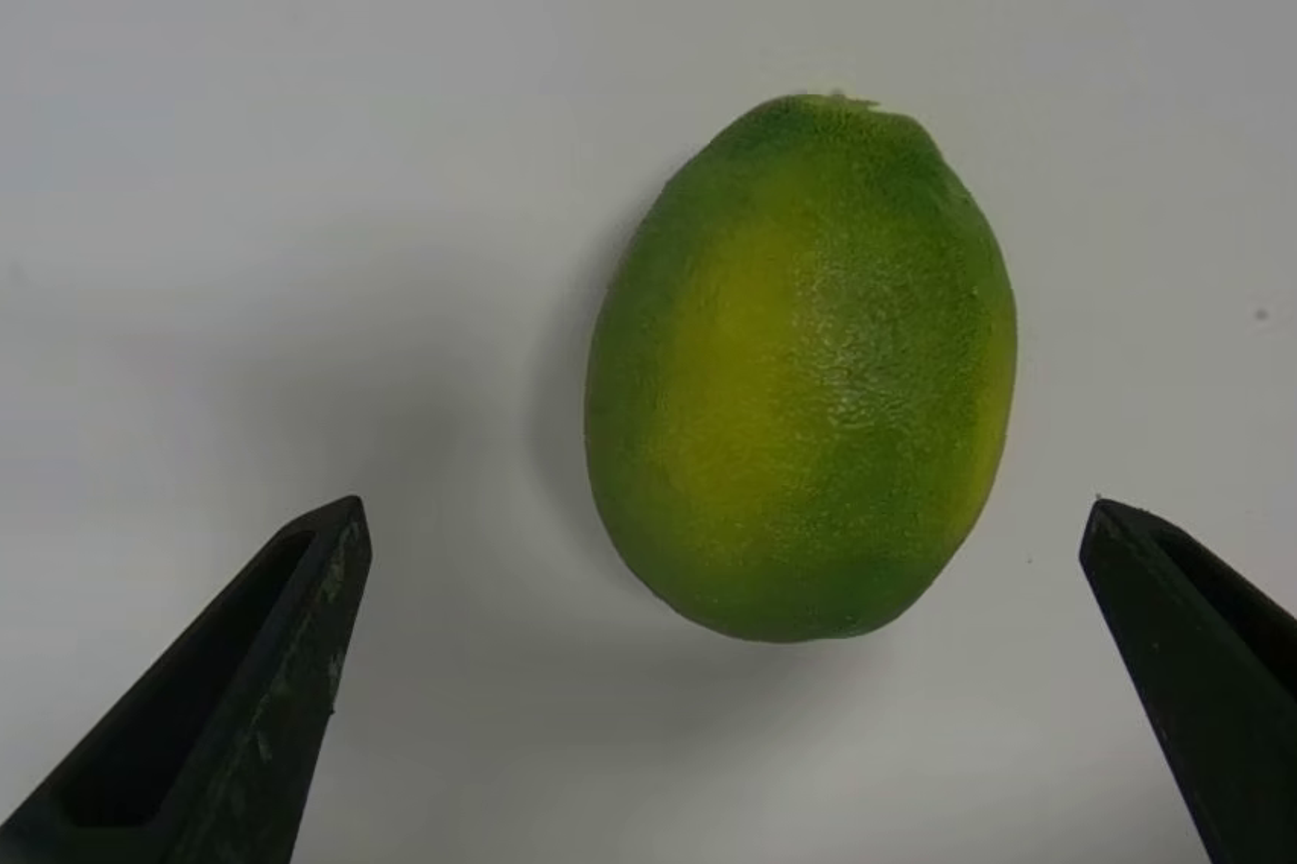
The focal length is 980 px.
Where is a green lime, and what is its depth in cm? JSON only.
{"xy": [802, 361], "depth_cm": 12.9}
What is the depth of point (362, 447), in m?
0.216
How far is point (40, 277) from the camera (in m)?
0.206
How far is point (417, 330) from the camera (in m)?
0.199
